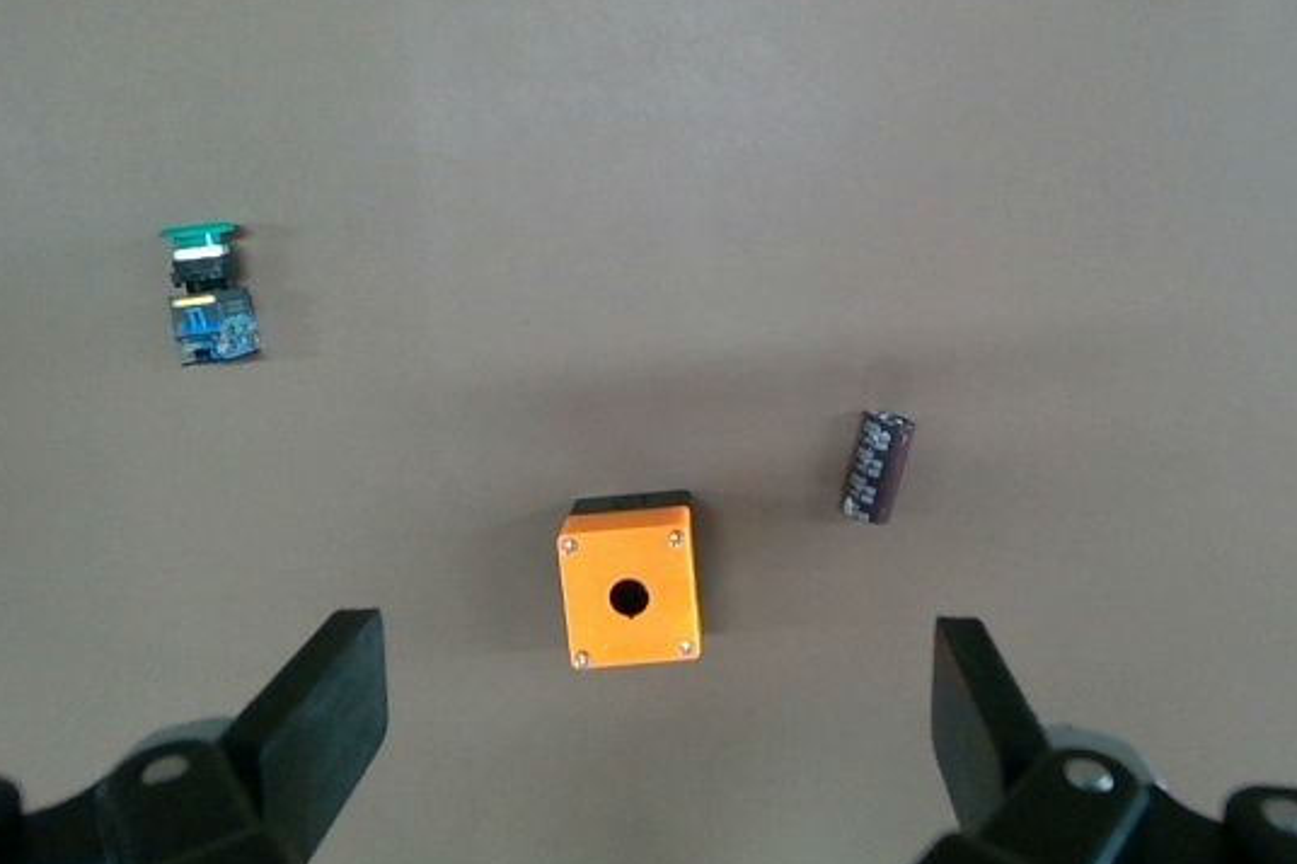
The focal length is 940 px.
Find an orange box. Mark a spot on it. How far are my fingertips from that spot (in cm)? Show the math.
Where the fingertips would meet: at (668, 640), depth ≈ 16.4 cm
Orange box: at (623, 548), depth ≈ 51.1 cm
Ahead = object depth − fingertip depth = 51.1 − 16.4 = 34.7 cm
Right of the fingertips ≈ -4.7 cm
Down from the fingertips ≈ 7.6 cm
Straight-line distance = √(ahead² + right² + down²) = √(34.7² + (-4.7)² + 7.6²) = 35.8 cm
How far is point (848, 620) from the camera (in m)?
0.58
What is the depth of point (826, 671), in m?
0.59
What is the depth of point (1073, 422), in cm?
57.2
